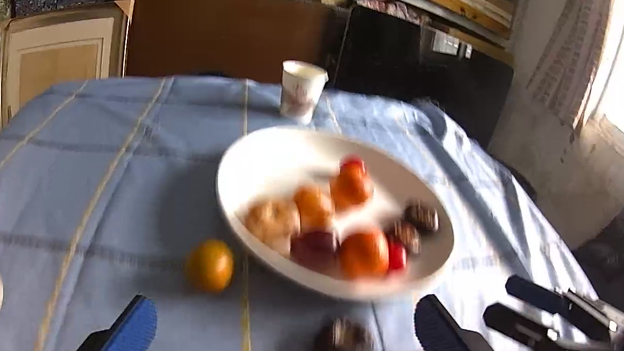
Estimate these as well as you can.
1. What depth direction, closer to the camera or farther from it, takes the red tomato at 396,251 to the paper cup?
farther
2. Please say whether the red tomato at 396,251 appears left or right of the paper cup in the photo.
right
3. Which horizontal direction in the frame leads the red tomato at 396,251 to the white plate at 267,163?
left
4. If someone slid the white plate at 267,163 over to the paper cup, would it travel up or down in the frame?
up
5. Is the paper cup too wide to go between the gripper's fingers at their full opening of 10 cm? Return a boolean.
false
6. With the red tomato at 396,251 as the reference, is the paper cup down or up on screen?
up
